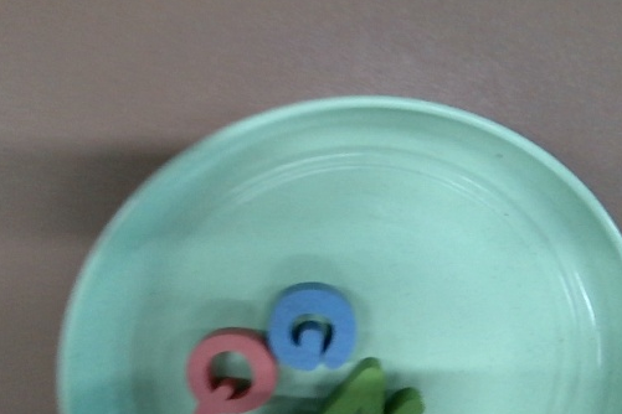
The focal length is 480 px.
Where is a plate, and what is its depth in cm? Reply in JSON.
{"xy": [486, 273], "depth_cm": 17.4}
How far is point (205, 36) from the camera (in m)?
0.16
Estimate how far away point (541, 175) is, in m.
0.15
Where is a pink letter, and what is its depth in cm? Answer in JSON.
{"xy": [219, 397], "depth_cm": 17.5}
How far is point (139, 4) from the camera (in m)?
0.15
